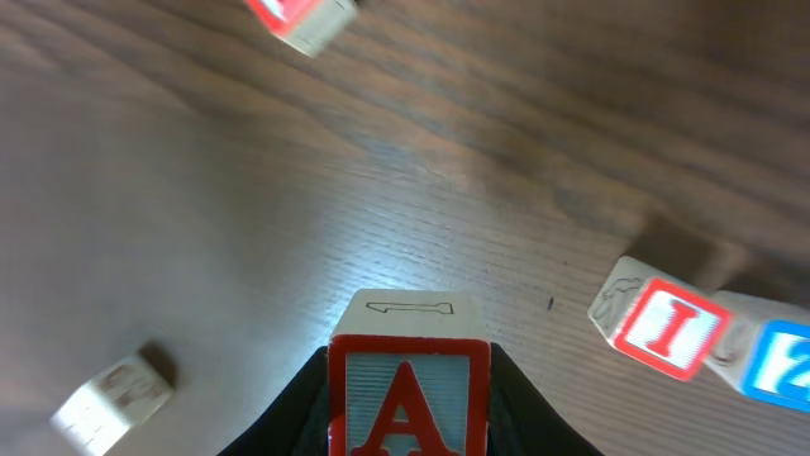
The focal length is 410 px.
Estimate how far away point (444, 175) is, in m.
0.176
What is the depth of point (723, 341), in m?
0.143
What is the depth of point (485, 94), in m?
0.168
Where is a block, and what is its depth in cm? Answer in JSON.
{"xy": [409, 346], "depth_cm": 7.4}
